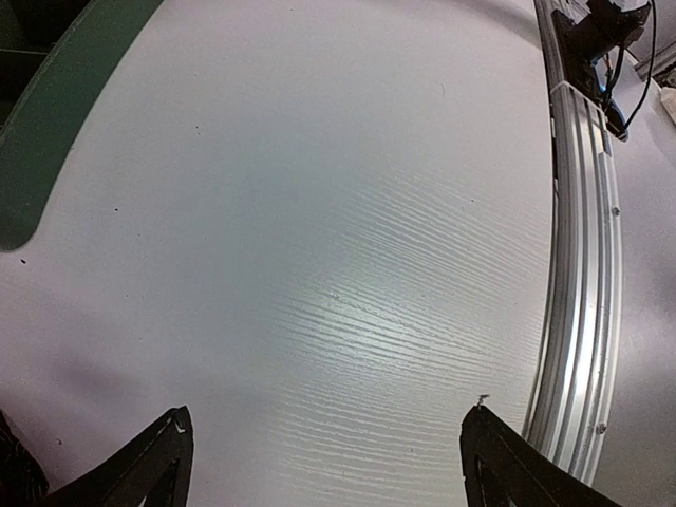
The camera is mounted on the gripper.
According to the wrist camera, the metal rail at pixel (566, 419) sits relative to the claw's center line at 16 cm down.
The side offset from the fingertips to the metal rail at pixel (566, 419) works out to 21 cm right.
The remaining forward travel before the fingers are even with the metal rail at pixel (566, 419) is 10 cm.
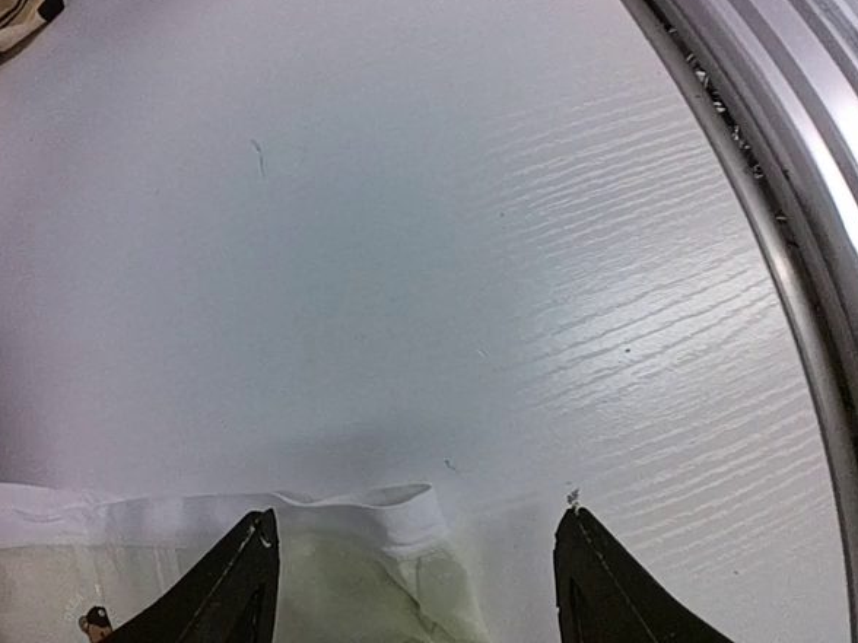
According to the wrist camera, the cloth at pixel (63, 563) sits relative to the claw's center line at 8 cm down.
The side offset from the fingertips to the cloth at pixel (63, 563) works out to 14 cm left.
The remaining forward travel before the fingers are even with the cloth at pixel (63, 563) is 2 cm.
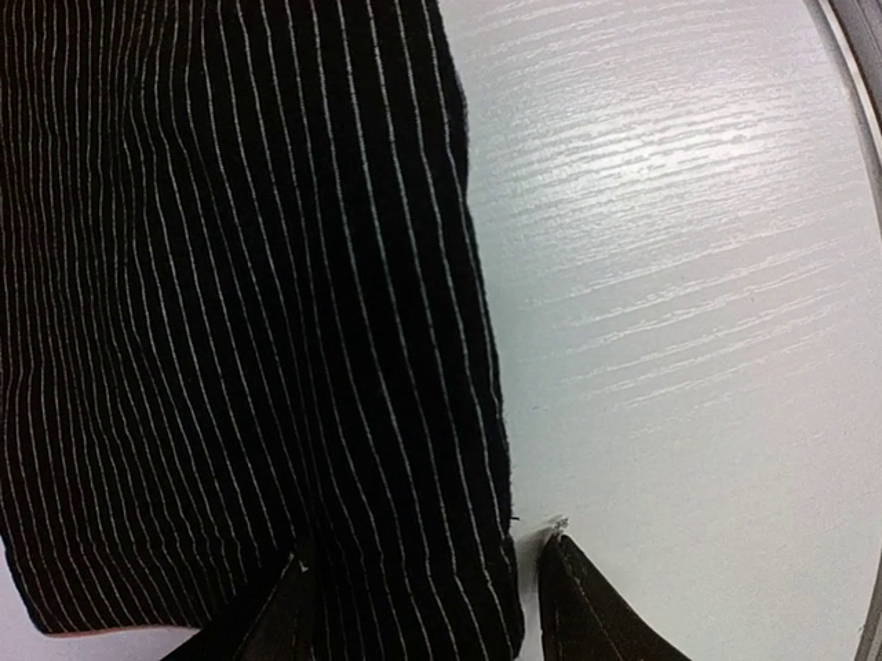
According to the wrist camera, the striped cloth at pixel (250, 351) sits relative to the claw's center line at 4 cm up.
The side offset from the fingertips to the striped cloth works out to 4 cm left.
The remaining forward travel before the fingers are even with the striped cloth is 2 cm.
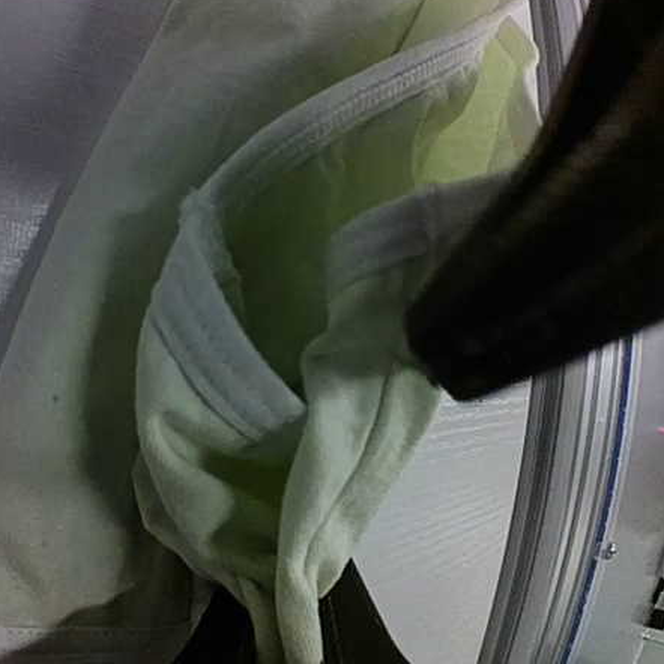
The side offset from the fingertips to the cloth at pixel (57, 570) works out to 4 cm left.
